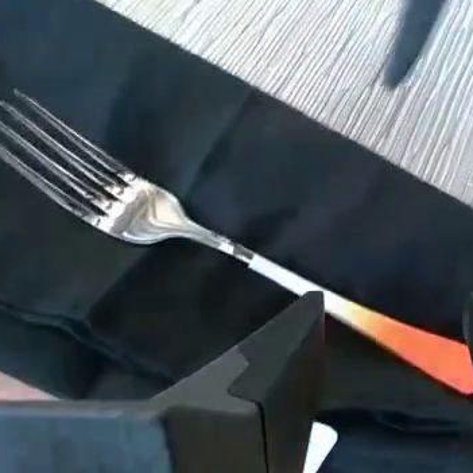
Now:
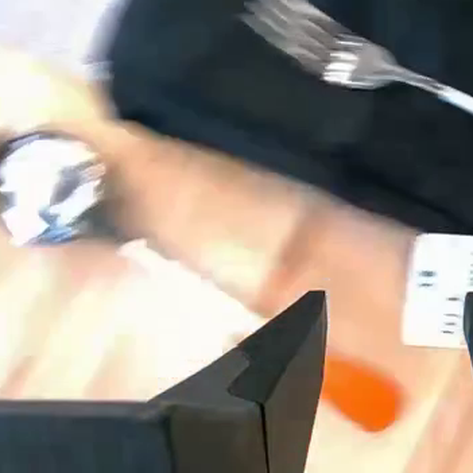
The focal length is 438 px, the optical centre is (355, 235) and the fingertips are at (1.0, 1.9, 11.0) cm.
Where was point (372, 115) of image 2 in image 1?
[140, 277]
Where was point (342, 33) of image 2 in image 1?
[118, 175]
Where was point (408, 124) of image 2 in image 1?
[188, 293]
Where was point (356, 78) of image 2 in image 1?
[130, 230]
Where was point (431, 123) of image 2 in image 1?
[220, 292]
